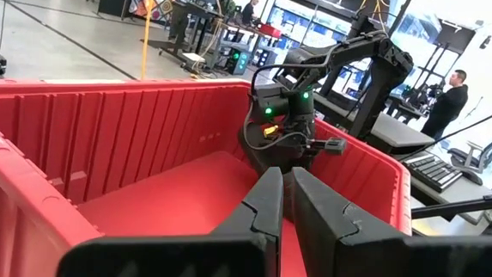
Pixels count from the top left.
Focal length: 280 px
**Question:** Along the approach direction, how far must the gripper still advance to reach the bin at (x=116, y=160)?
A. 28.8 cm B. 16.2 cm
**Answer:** A

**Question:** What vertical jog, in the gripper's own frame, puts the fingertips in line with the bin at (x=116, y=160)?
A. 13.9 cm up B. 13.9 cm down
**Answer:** B

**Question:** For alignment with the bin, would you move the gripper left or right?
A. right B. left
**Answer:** B

